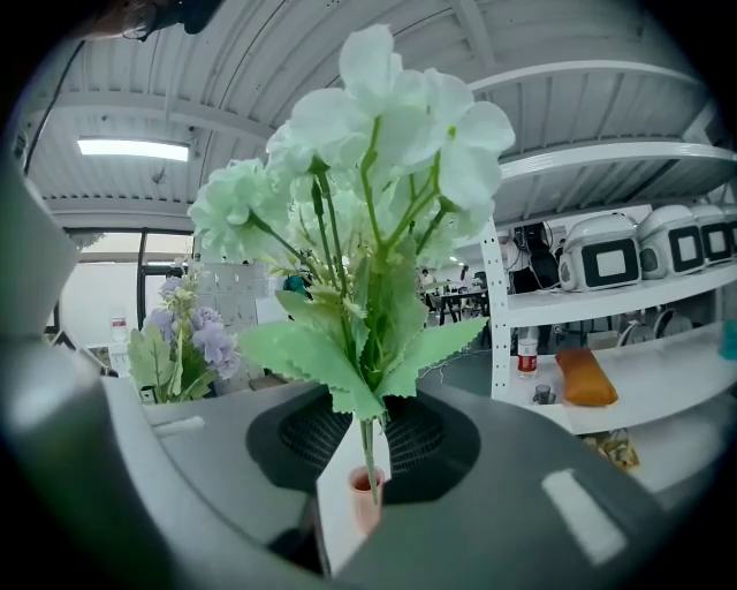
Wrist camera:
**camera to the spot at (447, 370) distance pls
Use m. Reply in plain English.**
The spot at (447, 370) has a depth from the camera of 1.585 m.

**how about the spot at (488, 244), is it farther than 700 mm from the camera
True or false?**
False

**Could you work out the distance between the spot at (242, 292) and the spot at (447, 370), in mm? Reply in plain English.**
The estimated distance from the spot at (447, 370) to the spot at (242, 292) is 2905 mm.

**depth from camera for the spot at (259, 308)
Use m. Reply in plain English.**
The spot at (259, 308) appears at a camera distance of 2.520 m.

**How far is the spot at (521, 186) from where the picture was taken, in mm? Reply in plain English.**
Looking through the camera, the spot at (521, 186) is about 437 mm away.

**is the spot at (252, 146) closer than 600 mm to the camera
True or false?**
False

